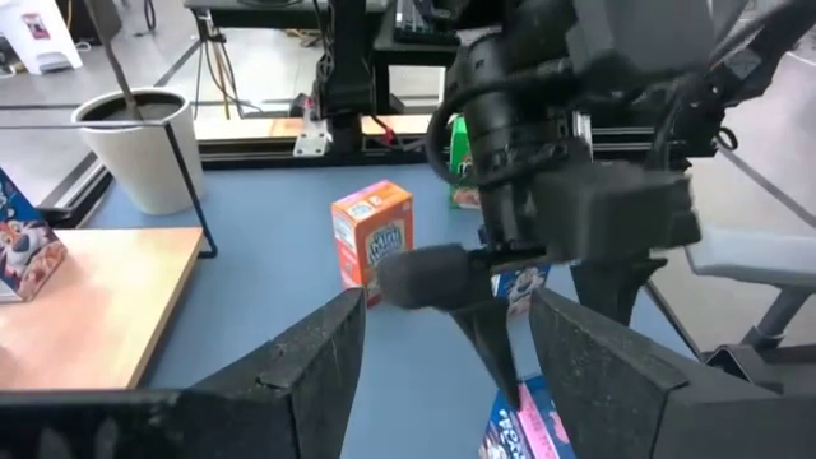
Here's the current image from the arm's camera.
In image terms, the vertical direction the orange cereal box at <372, 214> must move to reach the blue box at <525, 435> is down.
the blue box at <525, 435> is the destination; in depth from the camera, the orange cereal box at <372, 214> goes closer
Which way the orange cereal box at <372, 214> moves to reach the blue box at <525, 435>, left or right in the image: right.
